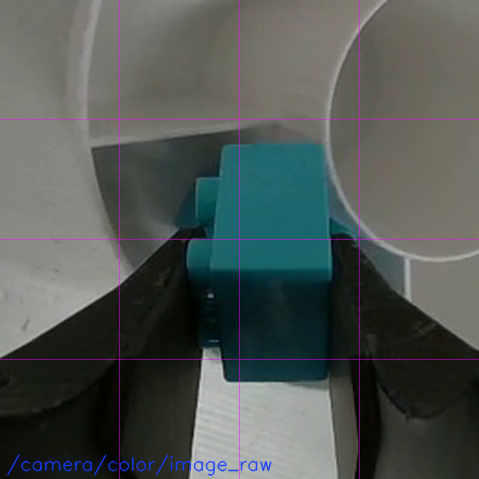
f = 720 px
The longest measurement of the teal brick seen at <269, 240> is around 4.4 cm.
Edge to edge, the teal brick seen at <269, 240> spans 2.5 cm.
